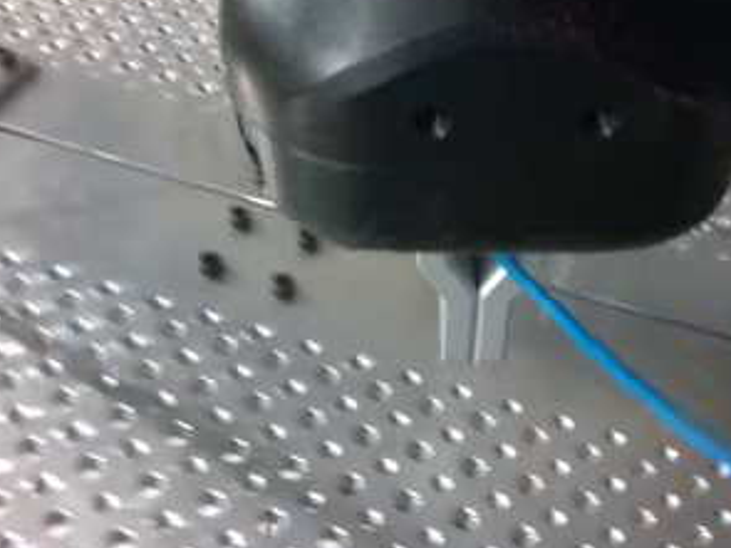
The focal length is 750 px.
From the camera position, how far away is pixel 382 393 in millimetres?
283

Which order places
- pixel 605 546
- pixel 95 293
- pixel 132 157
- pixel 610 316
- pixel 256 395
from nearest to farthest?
pixel 605 546, pixel 256 395, pixel 95 293, pixel 610 316, pixel 132 157

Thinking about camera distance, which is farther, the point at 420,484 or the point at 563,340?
the point at 563,340

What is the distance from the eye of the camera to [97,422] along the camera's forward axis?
258mm

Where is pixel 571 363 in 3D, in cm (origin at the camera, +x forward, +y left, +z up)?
(30.2, -8.4, -3.6)

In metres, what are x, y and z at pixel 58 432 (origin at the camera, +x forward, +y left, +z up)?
(0.254, 0.101, -0.052)

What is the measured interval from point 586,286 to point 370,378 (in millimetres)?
116

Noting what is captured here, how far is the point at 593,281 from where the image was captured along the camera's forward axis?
0.34 m

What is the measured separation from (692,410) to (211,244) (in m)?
0.21

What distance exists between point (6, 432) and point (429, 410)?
14.3cm

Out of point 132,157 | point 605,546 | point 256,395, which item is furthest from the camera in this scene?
point 132,157

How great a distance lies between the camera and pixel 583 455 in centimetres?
27.3

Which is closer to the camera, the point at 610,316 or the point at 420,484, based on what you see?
the point at 420,484

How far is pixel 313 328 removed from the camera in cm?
29.7

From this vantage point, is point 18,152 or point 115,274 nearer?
point 115,274

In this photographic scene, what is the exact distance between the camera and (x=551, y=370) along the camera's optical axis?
0.30 metres

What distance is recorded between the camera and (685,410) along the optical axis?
293 millimetres

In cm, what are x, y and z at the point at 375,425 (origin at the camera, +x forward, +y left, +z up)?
(26.9, -0.4, -5.4)

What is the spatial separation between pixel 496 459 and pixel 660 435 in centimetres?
6.8

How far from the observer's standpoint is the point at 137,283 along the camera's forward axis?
11.90 inches

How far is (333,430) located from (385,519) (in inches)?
1.48

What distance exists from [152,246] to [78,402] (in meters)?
0.08

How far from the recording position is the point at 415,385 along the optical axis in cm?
28.4
